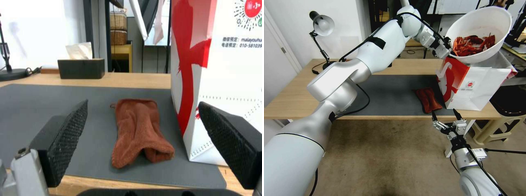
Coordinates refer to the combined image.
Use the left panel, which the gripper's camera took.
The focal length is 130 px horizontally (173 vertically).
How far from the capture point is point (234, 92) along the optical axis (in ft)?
0.674

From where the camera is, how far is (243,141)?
0.080 metres

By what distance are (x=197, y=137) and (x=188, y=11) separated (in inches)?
6.87

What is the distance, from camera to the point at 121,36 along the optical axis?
2.166 meters

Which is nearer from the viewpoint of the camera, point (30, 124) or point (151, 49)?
point (30, 124)

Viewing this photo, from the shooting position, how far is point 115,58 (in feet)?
7.570

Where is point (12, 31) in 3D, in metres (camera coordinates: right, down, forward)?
(-0.779, -0.333, 0.870)

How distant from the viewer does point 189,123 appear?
0.242m

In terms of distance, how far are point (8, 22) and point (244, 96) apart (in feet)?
4.005

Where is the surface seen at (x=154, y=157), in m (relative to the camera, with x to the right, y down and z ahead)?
(0.040, 0.077, 0.232)

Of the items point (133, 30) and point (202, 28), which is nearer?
point (202, 28)

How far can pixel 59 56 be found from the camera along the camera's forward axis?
0.880 meters

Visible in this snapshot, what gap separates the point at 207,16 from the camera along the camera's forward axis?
181mm

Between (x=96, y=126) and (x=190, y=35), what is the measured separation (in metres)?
0.255

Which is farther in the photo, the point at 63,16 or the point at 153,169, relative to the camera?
the point at 63,16

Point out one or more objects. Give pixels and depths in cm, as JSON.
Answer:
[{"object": "black tissue box", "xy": [81, 68], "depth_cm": 72.6}, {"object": "towel", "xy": [139, 128], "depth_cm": 25.4}, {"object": "bag", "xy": [224, 81], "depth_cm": 20.3}]

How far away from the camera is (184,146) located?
26.9 centimetres

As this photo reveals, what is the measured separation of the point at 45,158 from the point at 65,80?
72.5 centimetres
